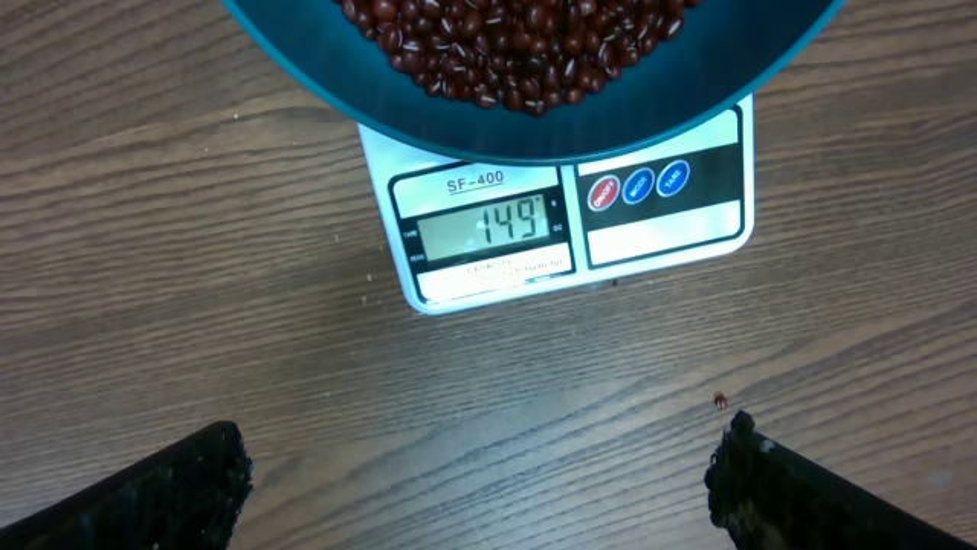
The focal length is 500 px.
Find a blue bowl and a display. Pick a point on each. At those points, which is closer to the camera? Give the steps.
Blue bowl: pixel (741, 38), depth ≈ 13.4 cm
Display: pixel (507, 222), depth ≈ 20.5 cm
Comparison: 13.4 < 20.5
Answer: blue bowl
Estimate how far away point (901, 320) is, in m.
0.239
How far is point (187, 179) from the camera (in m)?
0.214
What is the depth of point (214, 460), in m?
0.085
